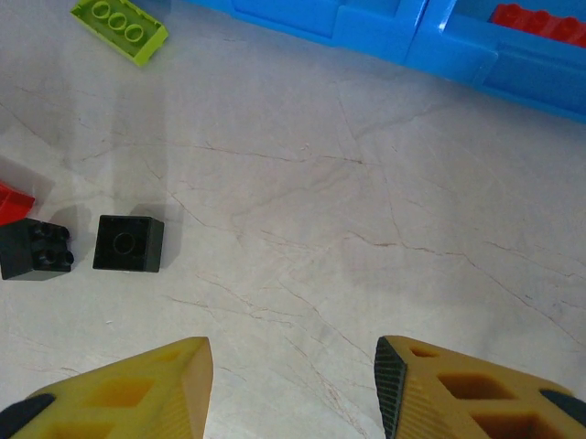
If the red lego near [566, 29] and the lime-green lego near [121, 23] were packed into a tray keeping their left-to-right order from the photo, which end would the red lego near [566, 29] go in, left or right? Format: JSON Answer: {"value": "right"}
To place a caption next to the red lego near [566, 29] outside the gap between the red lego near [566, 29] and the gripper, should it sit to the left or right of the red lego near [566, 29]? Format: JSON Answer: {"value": "right"}
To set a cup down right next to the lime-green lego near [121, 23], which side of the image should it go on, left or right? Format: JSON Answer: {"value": "left"}
